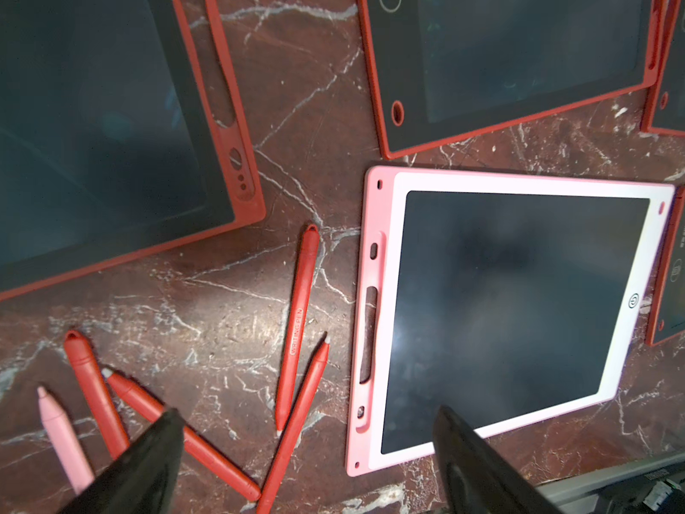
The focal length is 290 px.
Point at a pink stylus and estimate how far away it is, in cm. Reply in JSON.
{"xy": [52, 414], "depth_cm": 13.0}
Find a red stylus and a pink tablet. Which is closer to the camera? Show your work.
Red stylus: pixel (306, 261), depth ≈ 15.1 cm
Pink tablet: pixel (506, 264), depth ≈ 19.6 cm
Comparison: 15.1 < 19.6
Answer: red stylus
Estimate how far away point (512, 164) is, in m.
0.18
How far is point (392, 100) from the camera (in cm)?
14.7
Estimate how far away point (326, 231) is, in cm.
15.5
